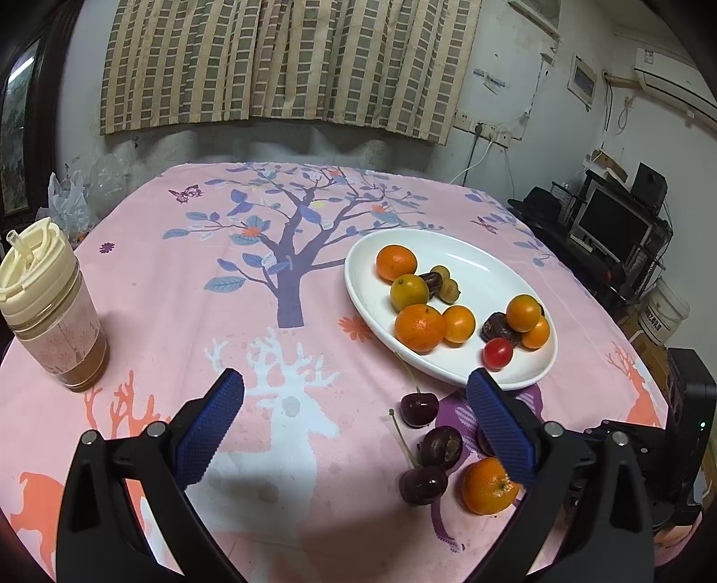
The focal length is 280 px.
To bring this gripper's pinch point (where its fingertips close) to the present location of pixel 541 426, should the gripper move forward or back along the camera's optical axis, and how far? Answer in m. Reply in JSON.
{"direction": "back", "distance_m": 0.065}

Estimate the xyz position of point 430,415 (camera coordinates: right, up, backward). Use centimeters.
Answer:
(5.5, -8.6, -18.0)

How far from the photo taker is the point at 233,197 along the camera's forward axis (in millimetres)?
413

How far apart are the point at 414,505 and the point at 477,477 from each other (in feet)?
0.15

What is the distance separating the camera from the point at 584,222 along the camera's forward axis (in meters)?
1.13

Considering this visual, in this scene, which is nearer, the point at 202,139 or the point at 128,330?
the point at 128,330

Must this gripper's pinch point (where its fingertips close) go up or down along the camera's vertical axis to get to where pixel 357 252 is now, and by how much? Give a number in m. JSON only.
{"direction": "up", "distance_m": 0.081}

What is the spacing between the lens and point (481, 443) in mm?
174

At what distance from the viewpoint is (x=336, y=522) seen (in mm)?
125

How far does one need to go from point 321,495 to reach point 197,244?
1.010ft

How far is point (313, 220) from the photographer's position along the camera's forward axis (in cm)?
40.3

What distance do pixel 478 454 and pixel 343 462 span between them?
0.348 ft

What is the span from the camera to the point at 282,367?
0.681 feet

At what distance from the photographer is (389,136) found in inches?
39.19

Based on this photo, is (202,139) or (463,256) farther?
(202,139)

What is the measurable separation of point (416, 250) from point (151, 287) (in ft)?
1.08

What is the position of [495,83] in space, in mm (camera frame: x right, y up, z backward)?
(642, 965, -856)

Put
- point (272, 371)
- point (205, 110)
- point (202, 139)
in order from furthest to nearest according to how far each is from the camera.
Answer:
point (202, 139)
point (205, 110)
point (272, 371)

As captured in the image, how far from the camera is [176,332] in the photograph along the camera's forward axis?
204 millimetres

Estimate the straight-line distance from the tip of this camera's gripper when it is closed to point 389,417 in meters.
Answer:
0.09

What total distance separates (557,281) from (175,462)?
558 millimetres

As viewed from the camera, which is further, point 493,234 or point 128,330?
point 493,234

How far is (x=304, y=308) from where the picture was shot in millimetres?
260

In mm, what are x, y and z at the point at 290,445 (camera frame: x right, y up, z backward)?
(-43, -101, -161)

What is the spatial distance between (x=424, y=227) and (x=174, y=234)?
1.305 feet

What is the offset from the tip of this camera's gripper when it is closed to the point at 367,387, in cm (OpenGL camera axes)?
(1.0, -3.7, -7.6)

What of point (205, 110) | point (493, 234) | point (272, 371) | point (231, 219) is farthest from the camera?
point (205, 110)
